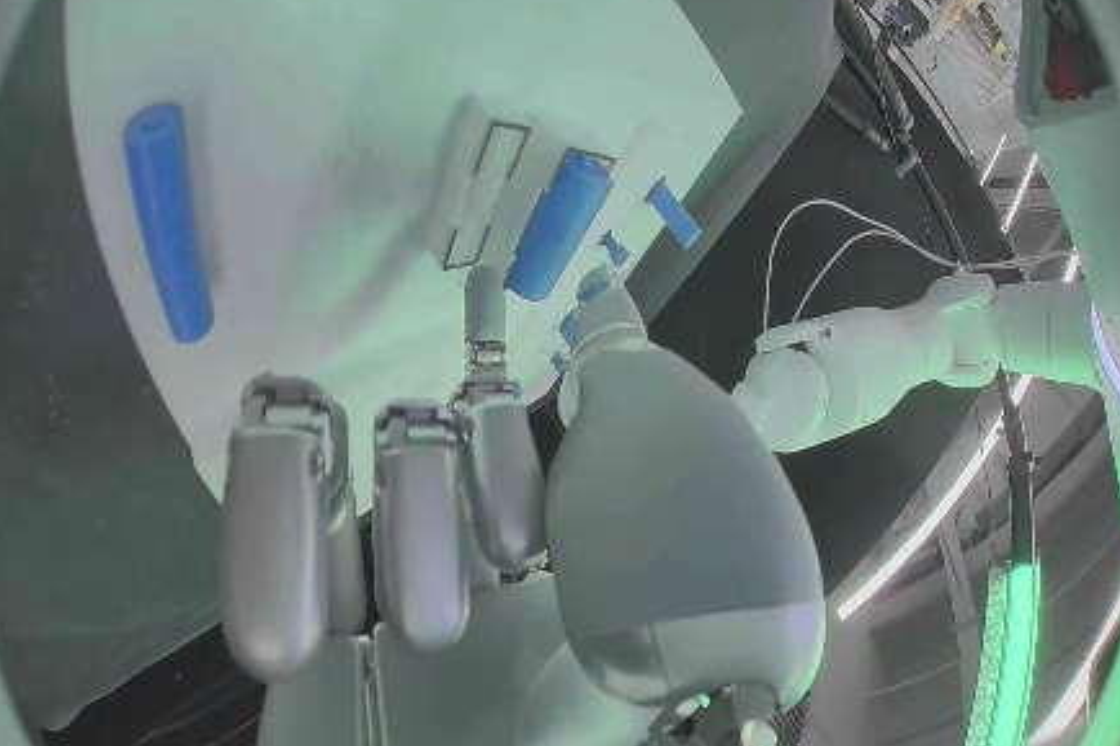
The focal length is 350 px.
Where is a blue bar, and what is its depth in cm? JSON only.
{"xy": [561, 223], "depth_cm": 14.1}
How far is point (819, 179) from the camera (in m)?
0.517
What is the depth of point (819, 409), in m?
0.285
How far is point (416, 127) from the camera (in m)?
0.093
